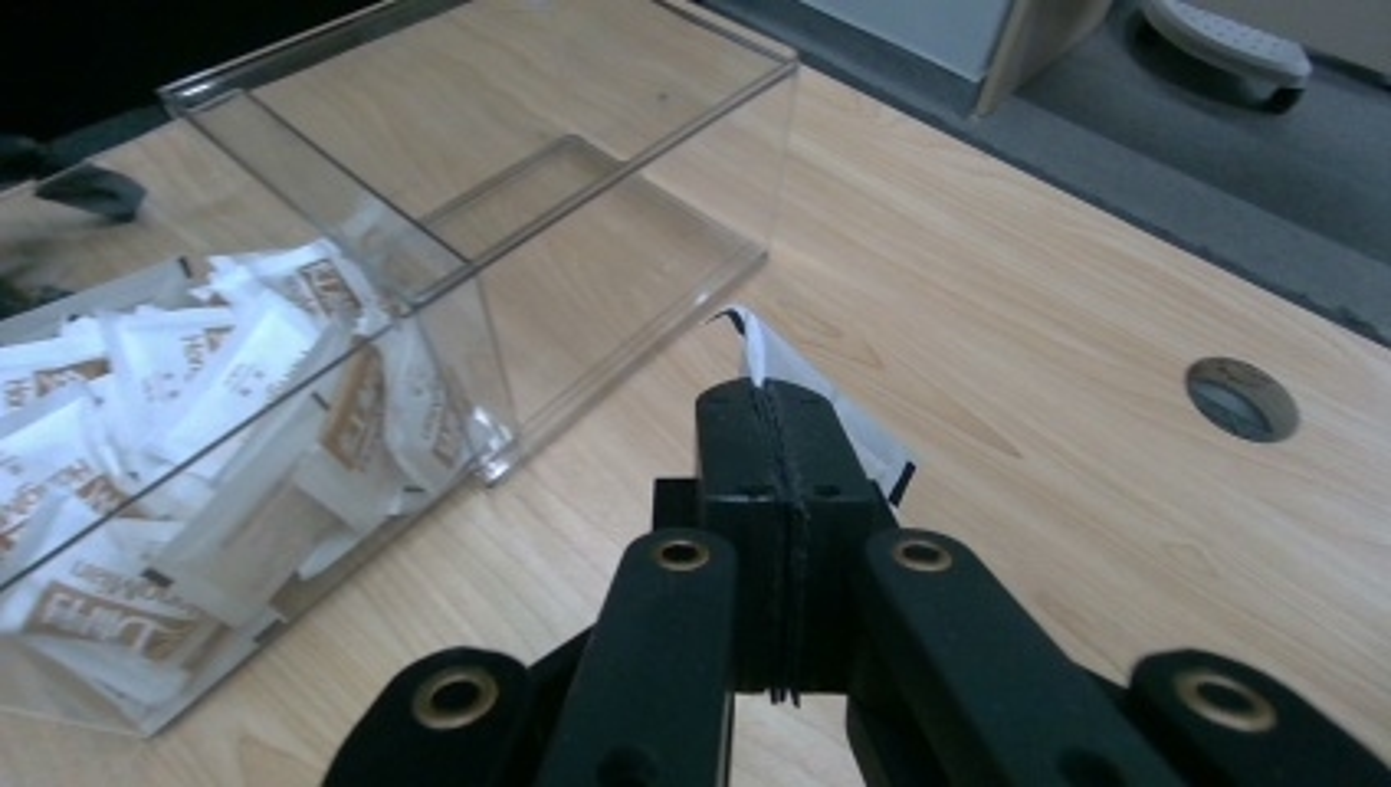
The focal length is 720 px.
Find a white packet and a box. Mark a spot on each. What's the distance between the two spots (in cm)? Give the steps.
White packet: at (237, 382), depth ≈ 24.3 cm
Box: at (460, 188), depth ≈ 39.5 cm
Offset across the image ≈ 11.3 cm
Depth offset = 39.5 - 24.3 = 15.2 cm
Distance = sqrt(offset across the image^2 + depth offset^2) = sqrt(11.3^2 + 15.2^2) = 18.9 cm
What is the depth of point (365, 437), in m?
0.242
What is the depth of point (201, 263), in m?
0.295
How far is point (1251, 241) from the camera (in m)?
1.308
